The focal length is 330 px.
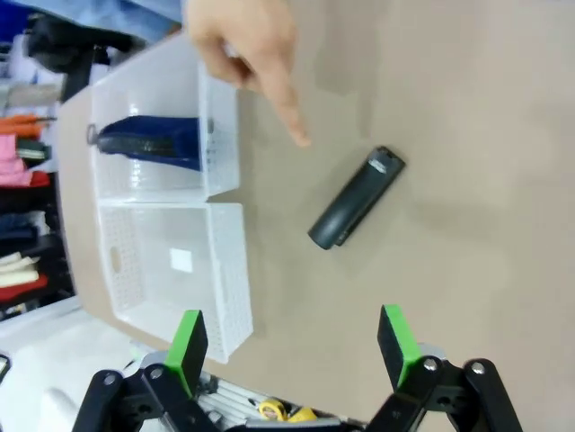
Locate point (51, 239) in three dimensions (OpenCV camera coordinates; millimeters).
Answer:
(-2459, 178, 2767)

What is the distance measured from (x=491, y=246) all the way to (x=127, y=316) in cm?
57.6

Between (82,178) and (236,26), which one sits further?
(82,178)

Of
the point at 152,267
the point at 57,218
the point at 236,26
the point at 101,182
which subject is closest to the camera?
the point at 236,26

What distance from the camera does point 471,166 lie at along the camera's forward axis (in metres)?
0.280

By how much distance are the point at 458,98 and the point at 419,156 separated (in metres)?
0.072

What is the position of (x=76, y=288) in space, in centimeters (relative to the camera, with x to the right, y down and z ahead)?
(-62.6, 19.4, 81.3)

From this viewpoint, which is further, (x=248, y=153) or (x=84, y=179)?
(x=84, y=179)

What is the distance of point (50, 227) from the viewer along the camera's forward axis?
2.967 m

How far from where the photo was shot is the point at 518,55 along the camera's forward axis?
0.753ft

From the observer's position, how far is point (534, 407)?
0.269 m

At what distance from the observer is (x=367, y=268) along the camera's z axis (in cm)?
35.6

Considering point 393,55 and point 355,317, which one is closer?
point 393,55

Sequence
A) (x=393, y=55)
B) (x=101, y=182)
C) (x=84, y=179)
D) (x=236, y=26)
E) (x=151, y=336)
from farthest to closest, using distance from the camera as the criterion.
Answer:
(x=84, y=179) → (x=151, y=336) → (x=101, y=182) → (x=393, y=55) → (x=236, y=26)

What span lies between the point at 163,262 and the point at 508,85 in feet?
1.839

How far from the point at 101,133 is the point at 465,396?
0.531m

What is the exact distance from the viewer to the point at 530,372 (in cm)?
27.0

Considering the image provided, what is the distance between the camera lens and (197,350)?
131mm

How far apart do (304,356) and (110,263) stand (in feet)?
1.235

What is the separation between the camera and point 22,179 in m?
1.328

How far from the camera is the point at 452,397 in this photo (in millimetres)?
92

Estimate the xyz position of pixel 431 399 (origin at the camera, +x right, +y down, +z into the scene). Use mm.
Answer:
(49, 61, 93)

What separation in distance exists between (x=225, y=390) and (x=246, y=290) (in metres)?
0.456
